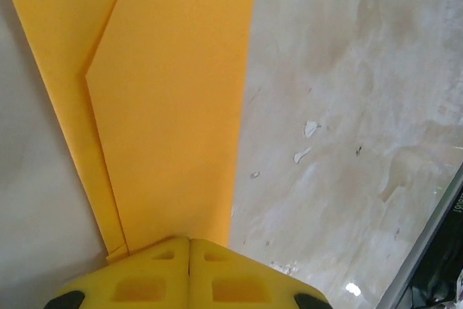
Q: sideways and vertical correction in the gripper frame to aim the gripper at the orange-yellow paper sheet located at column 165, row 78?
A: Left by 6mm / up by 48mm.
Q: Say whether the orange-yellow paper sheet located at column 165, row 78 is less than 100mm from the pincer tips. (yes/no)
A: Yes.
